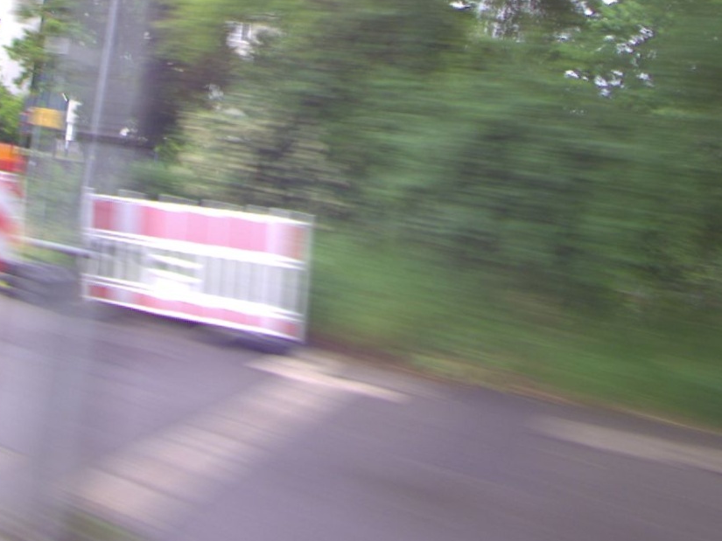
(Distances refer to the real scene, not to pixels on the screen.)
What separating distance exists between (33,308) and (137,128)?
4.89m

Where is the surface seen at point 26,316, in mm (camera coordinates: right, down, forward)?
(-2851, 393, 7121)

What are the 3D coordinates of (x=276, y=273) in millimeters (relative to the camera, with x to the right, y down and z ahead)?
(-752, 21, 7591)

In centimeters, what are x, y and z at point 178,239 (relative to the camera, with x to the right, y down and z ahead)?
(-154, -24, 715)

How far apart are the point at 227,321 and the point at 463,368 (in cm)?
190

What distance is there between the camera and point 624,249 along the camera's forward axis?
6609mm

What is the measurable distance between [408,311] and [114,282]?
4293 mm

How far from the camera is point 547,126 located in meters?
6.86

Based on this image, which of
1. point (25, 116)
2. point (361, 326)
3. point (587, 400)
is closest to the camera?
point (587, 400)

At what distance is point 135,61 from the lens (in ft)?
10.0

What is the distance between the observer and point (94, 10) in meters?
16.8

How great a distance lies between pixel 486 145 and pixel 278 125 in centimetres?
349

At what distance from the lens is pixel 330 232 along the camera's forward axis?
342 inches

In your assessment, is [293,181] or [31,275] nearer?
[31,275]

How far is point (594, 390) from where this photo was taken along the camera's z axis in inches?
261

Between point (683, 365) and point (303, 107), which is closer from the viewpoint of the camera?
point (683, 365)

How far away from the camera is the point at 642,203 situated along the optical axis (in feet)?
22.0

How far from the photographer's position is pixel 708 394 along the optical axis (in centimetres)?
639

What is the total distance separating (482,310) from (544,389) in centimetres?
110

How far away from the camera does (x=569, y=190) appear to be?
267 inches

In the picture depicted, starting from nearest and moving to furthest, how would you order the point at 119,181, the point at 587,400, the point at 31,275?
the point at 119,181 → the point at 587,400 → the point at 31,275

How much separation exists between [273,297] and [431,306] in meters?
1.31

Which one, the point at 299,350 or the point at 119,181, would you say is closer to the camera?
the point at 119,181
